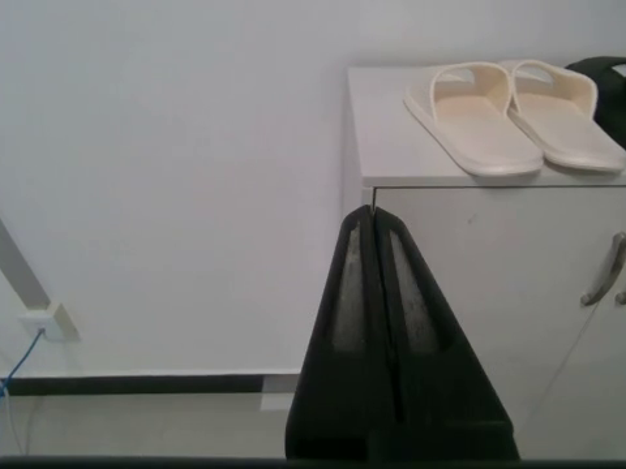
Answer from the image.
Where along the depth axis is point (95, 322), counting from the camera?
[A] 28in
[B] 13in
[A]
I'd like the distance from the camera to point (55, 341).
[A] 44in
[B] 29in
[C] 66in
[B]
Would you say point (442, 143) is behind point (129, 146), depth-wise, from the camera's view?
[A] Yes
[B] No
[B]
